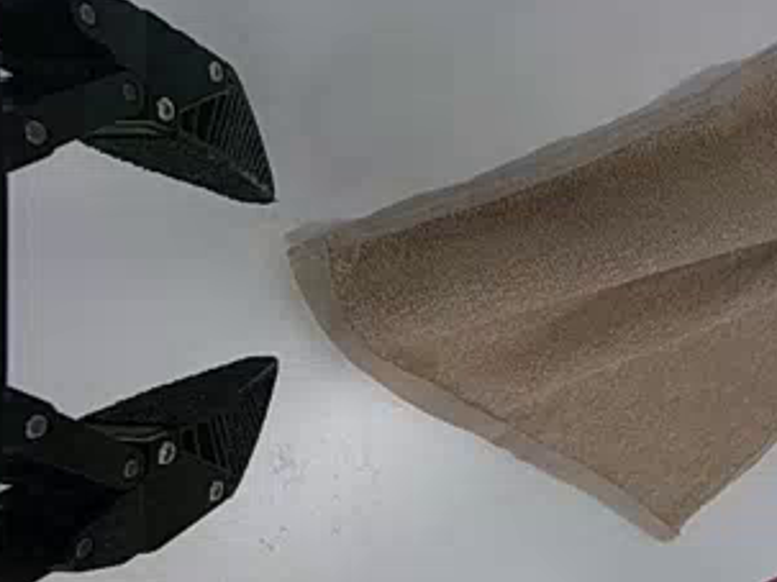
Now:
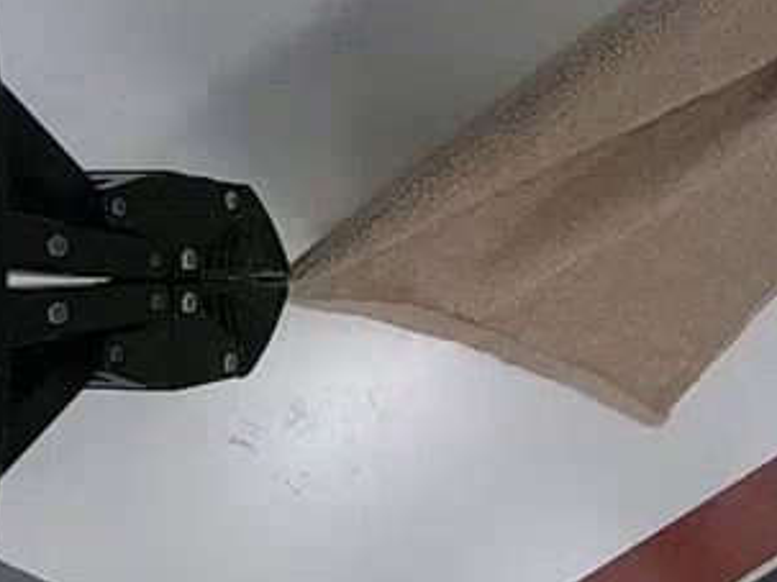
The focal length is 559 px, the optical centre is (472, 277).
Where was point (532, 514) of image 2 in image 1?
out of view
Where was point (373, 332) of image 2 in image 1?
[379, 386]
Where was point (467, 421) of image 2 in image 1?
[465, 494]
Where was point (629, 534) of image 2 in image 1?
out of view
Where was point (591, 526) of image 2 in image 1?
out of view
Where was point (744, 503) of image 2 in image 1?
out of view
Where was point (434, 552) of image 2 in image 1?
out of view
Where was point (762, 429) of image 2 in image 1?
out of view
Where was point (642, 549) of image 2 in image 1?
out of view
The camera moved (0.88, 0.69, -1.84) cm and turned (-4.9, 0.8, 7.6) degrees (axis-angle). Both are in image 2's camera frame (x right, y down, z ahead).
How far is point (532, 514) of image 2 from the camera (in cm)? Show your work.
Same point in image 1: out of view, so can't triangulate
Estimated depth ≈ 41.5 cm
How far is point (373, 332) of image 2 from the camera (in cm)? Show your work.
Same point in image 1: (379, 386)
Lens distortion: small
With the camera's turn undone = (379, 386) rotated by (4.9, -0.8, -7.6) degrees = (384, 349)
Disparity in y = 349 - 332 = 17 px
Pixels from centre = 349 - 277 = 72 px
Depth = (focal length · move down - pixels from centre · move ahead) / disparity = (559 · 0.69 - 72 · (-1.84)) / 17 = (385.71 - (-132.48)) / 17 = 518.19 / 17 = 30.5 cm
